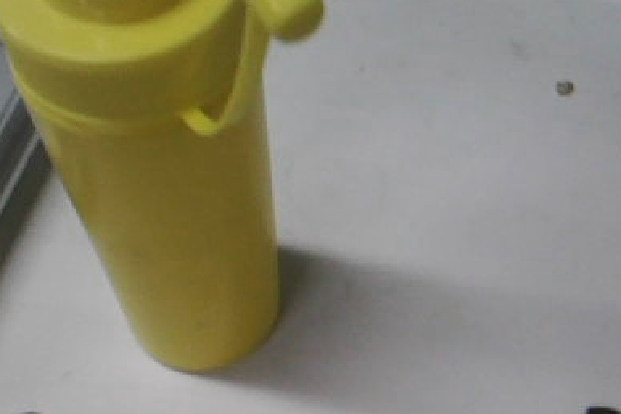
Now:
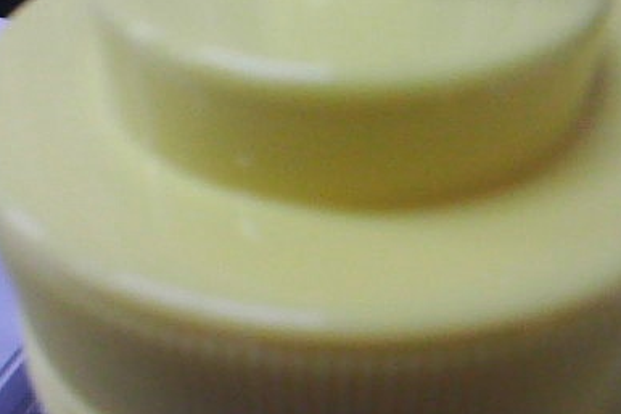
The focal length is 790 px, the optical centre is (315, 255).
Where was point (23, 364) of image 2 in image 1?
[2, 130]
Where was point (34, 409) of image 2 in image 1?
[13, 159]
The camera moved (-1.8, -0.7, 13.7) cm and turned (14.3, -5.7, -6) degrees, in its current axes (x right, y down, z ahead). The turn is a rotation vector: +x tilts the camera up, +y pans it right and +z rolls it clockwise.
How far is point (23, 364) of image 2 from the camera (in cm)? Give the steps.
In image 1: (2, 130)
Lens distortion: small
Corrected for the turn = (2, 130) rotated by (-14.3, 5.7, 6) degrees = (97, 302)
Disparity in x = 97 − 23 = 74 px
Pixels from centre = 97 − 315 = -218 px
Depth = (focal length × move right − pixels from centre × move ahead) ÷ disparity = (790 × (-1.8) − (-218) × 13.7) ÷ 74 = (-1422 − (-2986.6)) ÷ 74 = 1564.6 ÷ 74 = 21.1 cm
